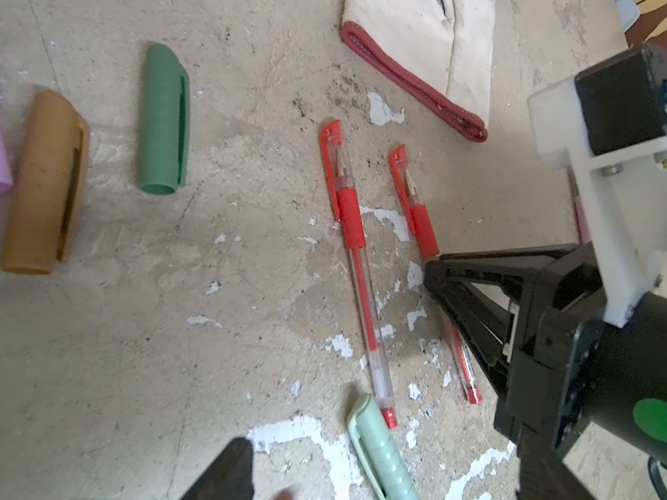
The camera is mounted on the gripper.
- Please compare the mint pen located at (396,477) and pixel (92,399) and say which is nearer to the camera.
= pixel (92,399)
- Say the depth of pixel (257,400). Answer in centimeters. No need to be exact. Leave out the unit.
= 17
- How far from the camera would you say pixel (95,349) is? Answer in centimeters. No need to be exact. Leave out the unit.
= 15
